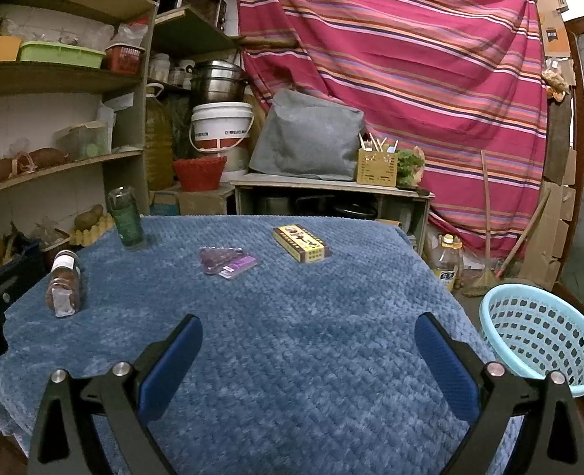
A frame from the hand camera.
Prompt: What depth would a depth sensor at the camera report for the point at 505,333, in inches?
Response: 13 in

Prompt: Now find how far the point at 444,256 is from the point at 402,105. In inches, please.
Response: 31 in

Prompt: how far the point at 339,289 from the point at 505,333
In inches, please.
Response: 13 in

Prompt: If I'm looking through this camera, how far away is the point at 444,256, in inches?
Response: 43 in

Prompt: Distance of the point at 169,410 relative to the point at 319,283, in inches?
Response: 10 in

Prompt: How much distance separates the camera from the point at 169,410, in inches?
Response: 6 in

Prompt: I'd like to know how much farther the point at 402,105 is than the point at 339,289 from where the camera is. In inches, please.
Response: 29 in

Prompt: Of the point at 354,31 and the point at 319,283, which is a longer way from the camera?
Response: the point at 354,31

